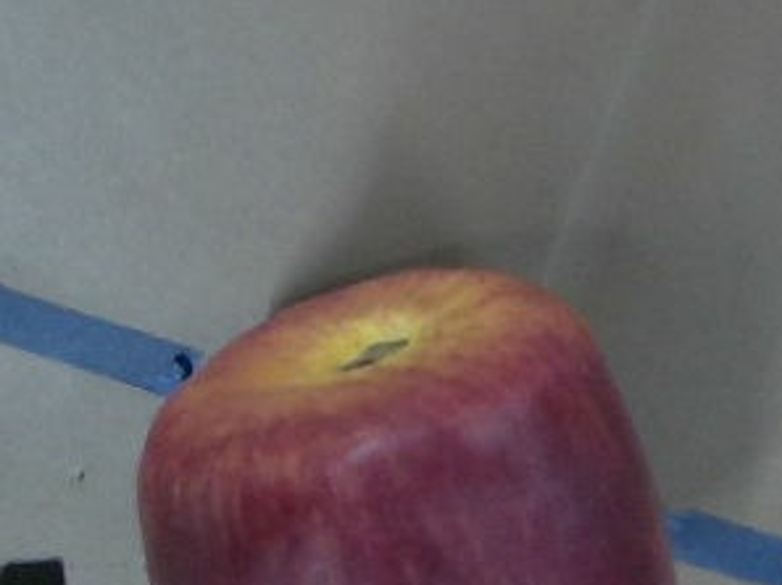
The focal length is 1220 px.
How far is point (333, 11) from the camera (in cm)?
19.7
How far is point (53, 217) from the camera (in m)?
0.205
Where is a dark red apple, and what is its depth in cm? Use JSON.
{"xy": [409, 554], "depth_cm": 14.7}
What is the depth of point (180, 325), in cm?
20.8
